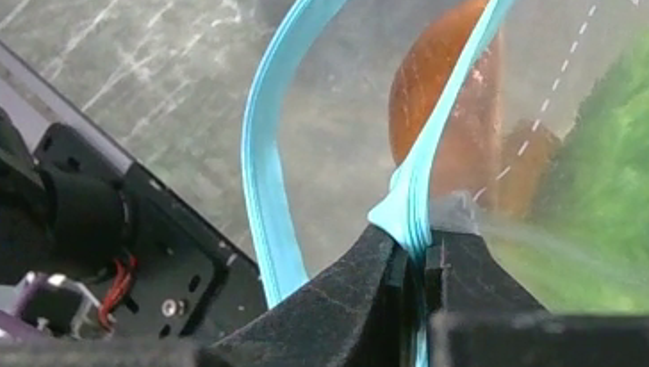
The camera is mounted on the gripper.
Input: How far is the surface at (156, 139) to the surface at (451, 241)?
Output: Around 17.9 inches.
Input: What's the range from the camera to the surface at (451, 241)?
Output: Around 4.5 inches.
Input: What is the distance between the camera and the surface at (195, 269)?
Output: Around 19.2 inches.
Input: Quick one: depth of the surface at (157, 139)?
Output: Around 21.5 inches.
